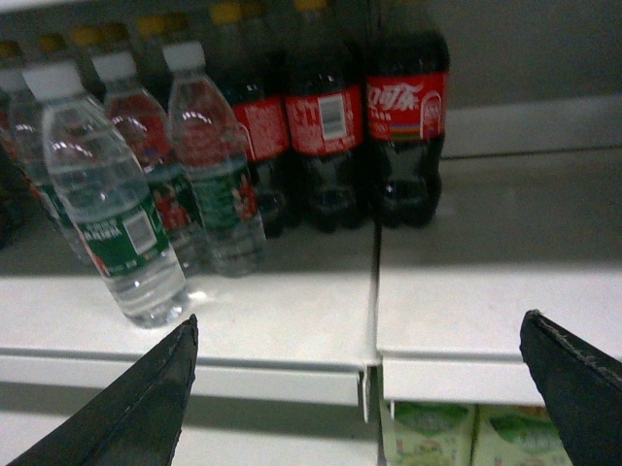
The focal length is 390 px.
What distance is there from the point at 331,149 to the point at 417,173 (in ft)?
0.29

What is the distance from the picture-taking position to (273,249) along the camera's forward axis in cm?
44.3

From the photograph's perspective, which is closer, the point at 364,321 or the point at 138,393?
the point at 138,393

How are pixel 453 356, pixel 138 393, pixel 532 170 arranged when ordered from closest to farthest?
1. pixel 138 393
2. pixel 453 356
3. pixel 532 170

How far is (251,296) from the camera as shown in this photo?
0.38 metres

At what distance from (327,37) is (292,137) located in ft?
0.33

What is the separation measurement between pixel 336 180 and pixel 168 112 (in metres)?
0.18

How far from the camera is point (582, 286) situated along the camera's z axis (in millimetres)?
322

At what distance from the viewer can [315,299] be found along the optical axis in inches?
14.51

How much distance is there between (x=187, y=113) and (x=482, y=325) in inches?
11.57

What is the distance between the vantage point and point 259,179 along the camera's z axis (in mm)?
415

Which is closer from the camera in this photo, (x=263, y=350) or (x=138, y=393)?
(x=138, y=393)

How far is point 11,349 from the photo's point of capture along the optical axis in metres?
0.37

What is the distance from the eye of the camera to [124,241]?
30.8 cm

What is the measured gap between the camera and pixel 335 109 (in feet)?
1.21

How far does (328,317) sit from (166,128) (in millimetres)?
222

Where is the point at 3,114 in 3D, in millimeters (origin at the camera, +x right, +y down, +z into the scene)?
(-349, -141, 429)

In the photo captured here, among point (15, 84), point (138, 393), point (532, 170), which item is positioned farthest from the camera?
point (532, 170)

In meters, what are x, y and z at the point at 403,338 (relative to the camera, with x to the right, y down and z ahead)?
(0.065, 0.075, 0.298)

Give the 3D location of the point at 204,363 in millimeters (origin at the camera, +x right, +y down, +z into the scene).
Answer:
(-97, 105, 329)

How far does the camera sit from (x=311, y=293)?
376 mm

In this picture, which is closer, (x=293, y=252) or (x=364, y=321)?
(x=364, y=321)

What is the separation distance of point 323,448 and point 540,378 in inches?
18.45
